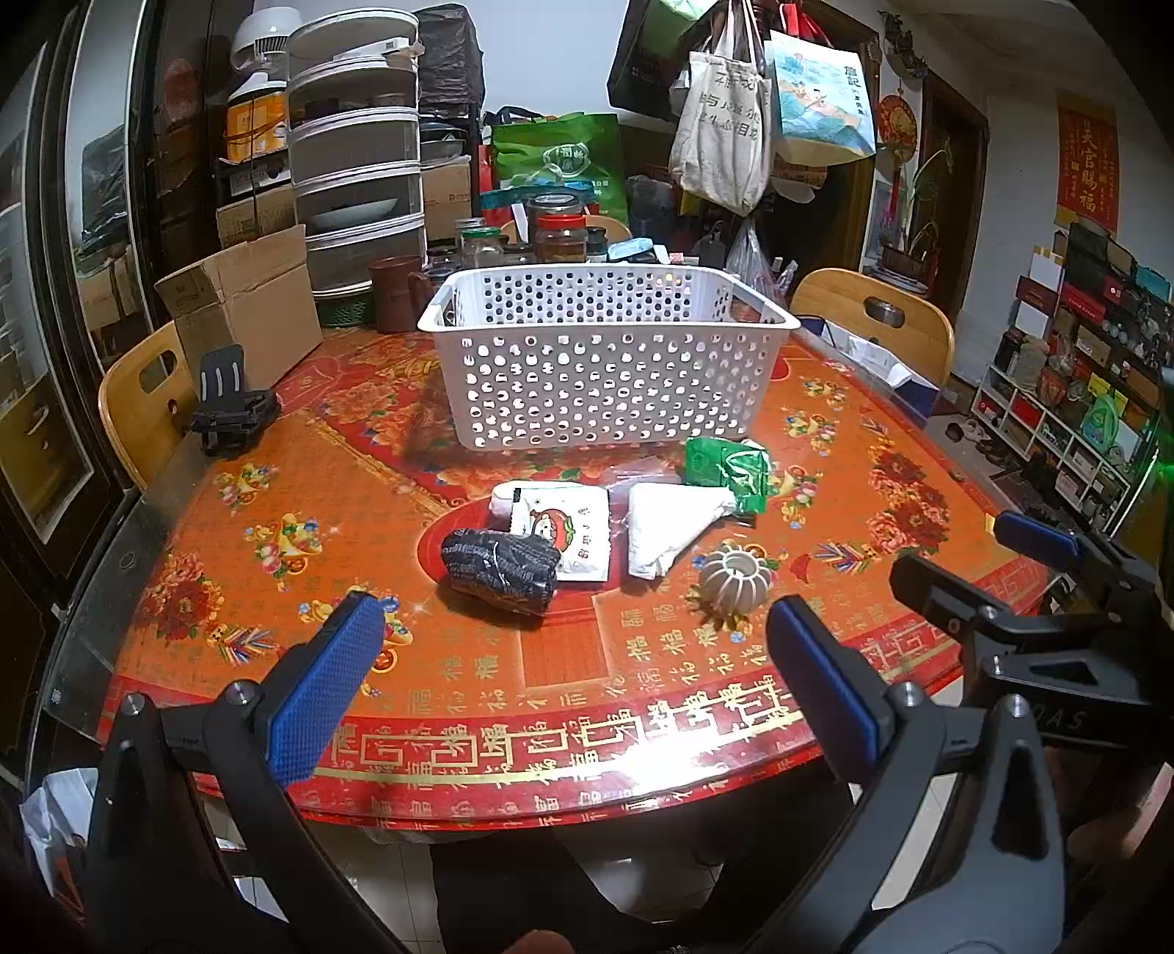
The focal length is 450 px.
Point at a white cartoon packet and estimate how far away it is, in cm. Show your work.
Pixel: (564, 514)
Edge pixels: (560, 487), (560, 580)
Apparent size = 580 − 487 = 93 px
True size ≈ 6.3 cm
Depth = focal length × true size / apparent size = 450 × 6.3 / 93 = 30.5 cm
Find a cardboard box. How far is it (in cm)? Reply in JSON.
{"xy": [250, 296], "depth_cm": 43.2}
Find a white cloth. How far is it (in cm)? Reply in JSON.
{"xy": [666, 514], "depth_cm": 29.7}
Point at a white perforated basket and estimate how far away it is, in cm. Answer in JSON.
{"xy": [552, 356], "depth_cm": 31.9}
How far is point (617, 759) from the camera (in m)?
0.193
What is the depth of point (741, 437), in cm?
40.8
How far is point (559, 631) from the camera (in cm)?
25.6
